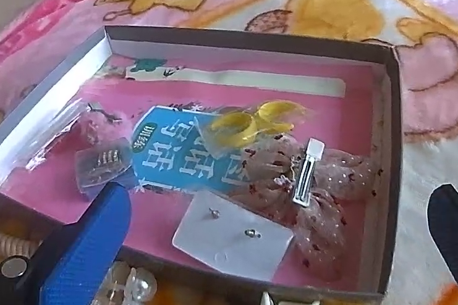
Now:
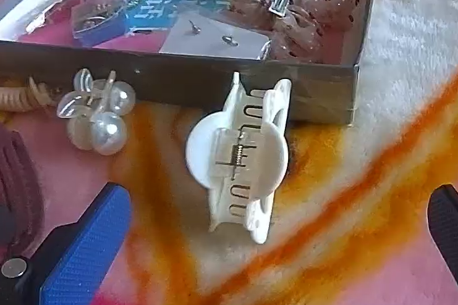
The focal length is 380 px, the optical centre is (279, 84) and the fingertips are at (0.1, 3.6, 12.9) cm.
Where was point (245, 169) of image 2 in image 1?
out of view
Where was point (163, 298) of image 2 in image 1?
out of view
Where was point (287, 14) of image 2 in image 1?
[311, 202]
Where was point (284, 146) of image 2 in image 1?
out of view
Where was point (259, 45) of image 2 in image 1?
[283, 240]
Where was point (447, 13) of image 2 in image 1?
out of view
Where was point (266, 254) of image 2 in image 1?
out of view
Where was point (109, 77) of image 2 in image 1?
[130, 274]
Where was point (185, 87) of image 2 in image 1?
[209, 286]
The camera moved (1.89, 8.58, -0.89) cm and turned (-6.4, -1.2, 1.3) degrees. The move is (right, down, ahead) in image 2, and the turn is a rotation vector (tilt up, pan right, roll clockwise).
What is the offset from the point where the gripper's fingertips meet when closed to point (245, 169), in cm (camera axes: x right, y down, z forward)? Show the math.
Same point in image 1: out of view, so can't triangulate
Estimated depth ≈ 14.3 cm
Right of the camera = (x - centre x) × depth / focal length = (245 - 279) × 14.3 / 380 = -1.3 cm
Down from the camera = (y - centre y) × depth / focal length = (169 - 84) × 14.3 / 380 = 3.2 cm
Offset = (right, down, depth) - fingertips = (-1.3, 3.2, 14.3) - (0.1, 3.6, 12.9) = (-1.4, -0.4, 1.4) cm
Between the fingers? maybe
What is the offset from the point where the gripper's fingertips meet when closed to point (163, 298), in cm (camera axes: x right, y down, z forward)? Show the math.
Same point in image 1: out of view, so can't triangulate
Estimated depth ≈ 14.2 cm
Right of the camera ≈ -5.1 cm
Down from the camera ≈ 9.4 cm
Offset = (right, down, depth) - fingertips = (-5.1, 9.4, 14.2) - (0.1, 3.6, 12.9) = (-5.2, 5.8, 1.3) cm
Between the fingers? no
